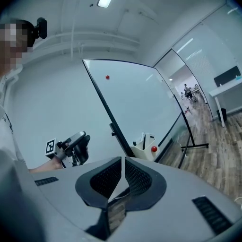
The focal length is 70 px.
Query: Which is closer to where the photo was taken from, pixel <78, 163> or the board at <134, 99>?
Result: pixel <78, 163>
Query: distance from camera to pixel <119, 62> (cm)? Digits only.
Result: 65.6
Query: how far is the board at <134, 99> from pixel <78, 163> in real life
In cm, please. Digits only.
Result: 58.0
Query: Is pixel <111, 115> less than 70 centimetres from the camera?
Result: Yes
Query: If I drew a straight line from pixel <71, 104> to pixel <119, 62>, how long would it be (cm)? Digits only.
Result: 99.3
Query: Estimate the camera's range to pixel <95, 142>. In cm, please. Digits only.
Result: 108.9
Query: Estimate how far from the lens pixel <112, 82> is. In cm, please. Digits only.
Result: 53.0
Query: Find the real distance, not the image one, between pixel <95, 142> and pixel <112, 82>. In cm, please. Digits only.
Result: 91.8
